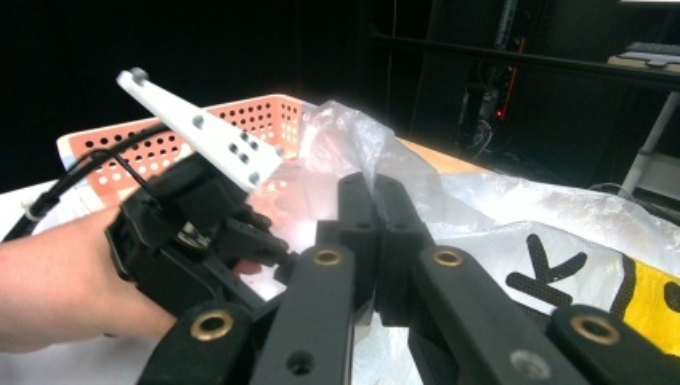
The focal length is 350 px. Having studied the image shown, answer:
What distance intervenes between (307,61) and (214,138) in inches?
57.33

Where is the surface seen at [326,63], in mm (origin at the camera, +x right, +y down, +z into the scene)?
(-56, -545, 1472)

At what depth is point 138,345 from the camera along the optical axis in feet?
0.828

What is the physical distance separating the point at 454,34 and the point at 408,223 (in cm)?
175.8

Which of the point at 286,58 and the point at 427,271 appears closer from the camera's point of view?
the point at 427,271

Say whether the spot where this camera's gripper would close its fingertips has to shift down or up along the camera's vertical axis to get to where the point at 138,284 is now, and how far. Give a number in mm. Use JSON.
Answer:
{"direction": "down", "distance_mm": 39}

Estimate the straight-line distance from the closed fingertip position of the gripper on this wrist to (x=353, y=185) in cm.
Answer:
1.1

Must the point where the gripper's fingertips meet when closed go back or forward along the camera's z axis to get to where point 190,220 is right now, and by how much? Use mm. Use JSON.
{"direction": "forward", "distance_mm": 70}

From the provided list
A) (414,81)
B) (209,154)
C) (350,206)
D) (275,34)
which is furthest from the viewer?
(414,81)

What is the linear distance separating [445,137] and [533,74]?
522 millimetres

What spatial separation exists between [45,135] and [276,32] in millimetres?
816

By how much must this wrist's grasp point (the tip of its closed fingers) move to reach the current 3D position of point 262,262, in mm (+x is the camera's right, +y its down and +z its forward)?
(-62, 42, 129)

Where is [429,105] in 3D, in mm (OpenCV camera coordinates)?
(450, -439, 1755)

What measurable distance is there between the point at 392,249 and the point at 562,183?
1863 mm

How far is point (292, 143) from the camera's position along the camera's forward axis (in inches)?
21.73

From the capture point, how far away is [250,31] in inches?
49.49

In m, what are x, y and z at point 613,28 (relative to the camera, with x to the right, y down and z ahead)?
(1.138, -0.682, 1.439)

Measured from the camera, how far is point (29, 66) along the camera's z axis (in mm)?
874

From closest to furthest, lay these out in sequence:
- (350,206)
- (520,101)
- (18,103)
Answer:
(350,206) → (18,103) → (520,101)

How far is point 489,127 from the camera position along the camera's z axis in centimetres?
191.2

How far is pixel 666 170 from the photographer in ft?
4.196

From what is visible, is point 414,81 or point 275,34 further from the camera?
point 414,81

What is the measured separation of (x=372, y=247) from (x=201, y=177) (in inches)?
4.66

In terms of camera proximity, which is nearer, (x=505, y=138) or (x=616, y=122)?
(x=616, y=122)

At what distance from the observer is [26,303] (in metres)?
0.177

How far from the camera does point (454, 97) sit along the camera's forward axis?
179.1cm

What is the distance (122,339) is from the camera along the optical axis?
0.257 metres
